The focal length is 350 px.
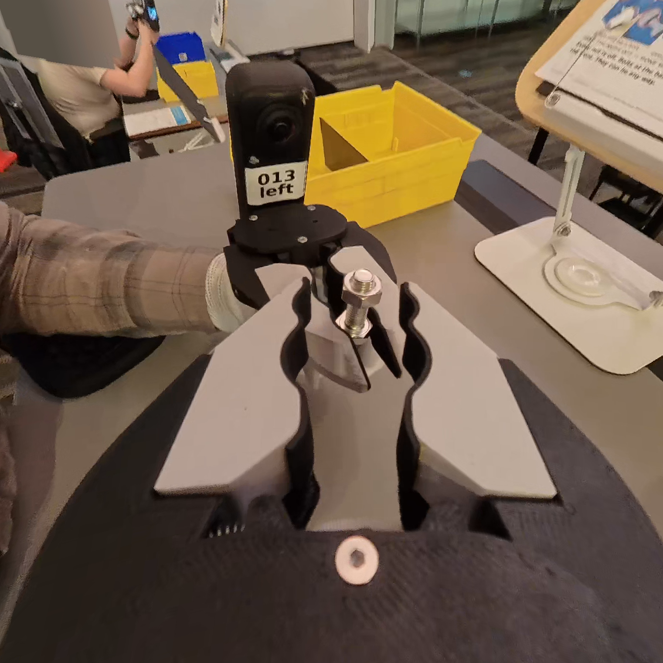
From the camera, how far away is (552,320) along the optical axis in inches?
14.45

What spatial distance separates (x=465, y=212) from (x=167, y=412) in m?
0.519

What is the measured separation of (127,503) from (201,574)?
0.022 meters

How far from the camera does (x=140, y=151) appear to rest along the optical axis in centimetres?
161.2

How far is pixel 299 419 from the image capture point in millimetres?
77

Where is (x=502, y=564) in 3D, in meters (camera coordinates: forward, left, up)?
(0.049, -0.024, -0.033)

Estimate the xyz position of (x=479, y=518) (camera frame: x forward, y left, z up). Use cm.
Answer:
(6.4, -2.8, -3.4)

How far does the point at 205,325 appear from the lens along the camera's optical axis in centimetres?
31.5

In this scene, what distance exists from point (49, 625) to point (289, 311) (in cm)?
8.0

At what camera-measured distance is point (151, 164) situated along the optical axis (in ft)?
2.066

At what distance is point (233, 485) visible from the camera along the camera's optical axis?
0.214ft

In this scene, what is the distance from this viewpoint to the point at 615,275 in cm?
39.4

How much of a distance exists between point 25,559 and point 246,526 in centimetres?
32.5

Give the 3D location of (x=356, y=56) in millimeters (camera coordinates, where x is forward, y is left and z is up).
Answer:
(4346, -341, 3522)

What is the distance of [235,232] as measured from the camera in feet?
0.720

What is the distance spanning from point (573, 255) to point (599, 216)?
12.0 cm

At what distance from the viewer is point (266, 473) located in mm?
69
